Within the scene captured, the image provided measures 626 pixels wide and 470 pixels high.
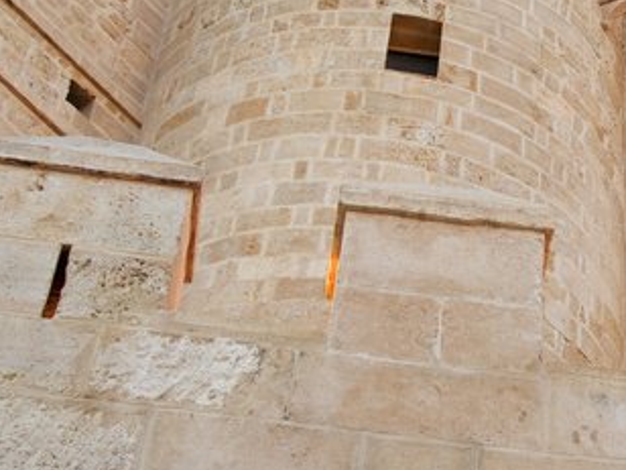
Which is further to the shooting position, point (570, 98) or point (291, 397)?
point (570, 98)

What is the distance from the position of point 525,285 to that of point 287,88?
604 centimetres

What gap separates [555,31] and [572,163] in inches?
47.0

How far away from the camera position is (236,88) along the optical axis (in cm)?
1145

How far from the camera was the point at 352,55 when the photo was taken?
11.2m

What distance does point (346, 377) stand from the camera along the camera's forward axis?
500cm

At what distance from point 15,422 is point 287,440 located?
0.70 metres

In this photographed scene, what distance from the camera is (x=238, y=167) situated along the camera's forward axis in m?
10.7

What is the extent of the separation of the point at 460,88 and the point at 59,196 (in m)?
5.96

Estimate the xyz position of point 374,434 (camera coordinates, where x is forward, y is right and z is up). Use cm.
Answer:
(488, 17, -53)

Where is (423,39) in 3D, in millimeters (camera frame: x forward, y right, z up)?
(11582, 701, 1244)

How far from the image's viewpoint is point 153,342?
5.09 meters

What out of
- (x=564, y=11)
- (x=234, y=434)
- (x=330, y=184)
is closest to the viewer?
(x=234, y=434)

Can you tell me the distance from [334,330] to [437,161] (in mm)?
5569

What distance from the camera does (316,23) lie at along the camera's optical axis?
38.1ft

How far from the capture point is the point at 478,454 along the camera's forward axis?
484 cm

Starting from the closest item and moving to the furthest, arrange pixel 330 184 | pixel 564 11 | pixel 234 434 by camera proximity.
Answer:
pixel 234 434
pixel 330 184
pixel 564 11

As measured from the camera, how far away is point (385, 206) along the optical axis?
5339 mm

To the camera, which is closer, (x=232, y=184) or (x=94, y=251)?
(x=94, y=251)

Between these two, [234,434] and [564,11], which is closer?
[234,434]

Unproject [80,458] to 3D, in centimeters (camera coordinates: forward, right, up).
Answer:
(483, -59, -57)

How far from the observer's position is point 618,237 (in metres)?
11.7

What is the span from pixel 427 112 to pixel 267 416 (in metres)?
6.12
